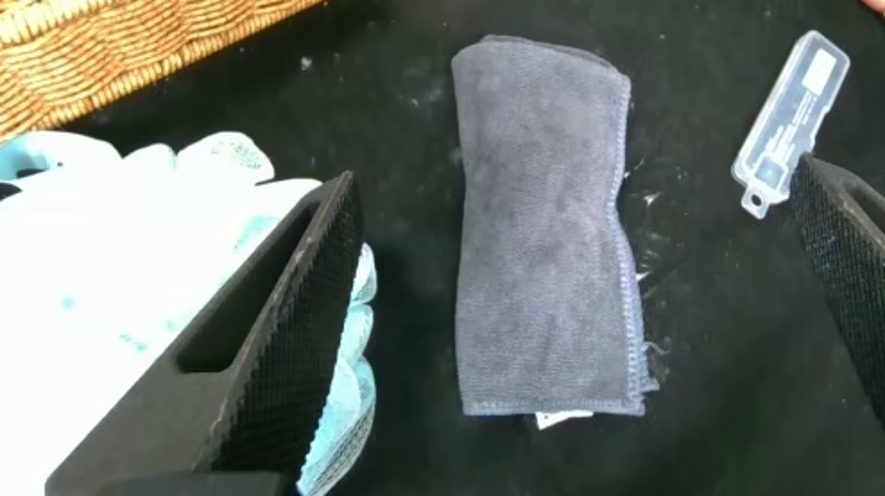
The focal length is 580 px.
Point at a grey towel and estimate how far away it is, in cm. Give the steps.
Pixel: (550, 324)
Opposite edges: (552, 46), (556, 410)
Size in pixels = √((556 - 552)² + (410 - 46)²) = 364 px
Actual size ≈ 17.2 cm
Depth = focal length × actual size / size in pixels = 580 × 17.2 / 364 = 27.4 cm
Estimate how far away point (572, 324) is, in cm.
26.4
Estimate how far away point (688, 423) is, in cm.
28.7
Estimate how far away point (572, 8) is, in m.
0.345
